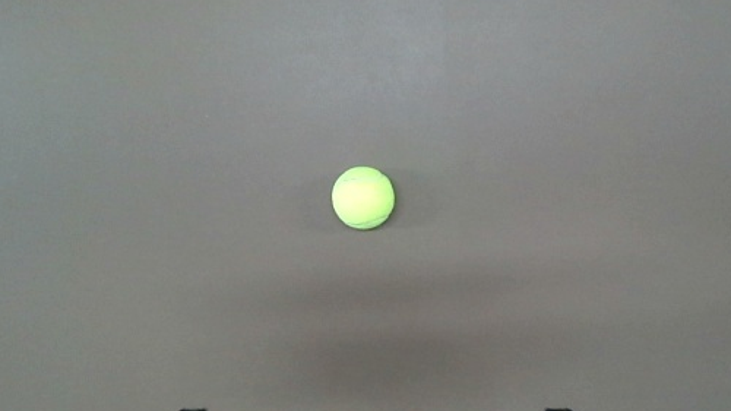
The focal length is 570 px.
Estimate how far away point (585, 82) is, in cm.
61.2
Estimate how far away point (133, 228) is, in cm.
63.6
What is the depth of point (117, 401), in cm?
66.3
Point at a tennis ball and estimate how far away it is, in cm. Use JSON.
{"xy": [363, 198], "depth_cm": 59.1}
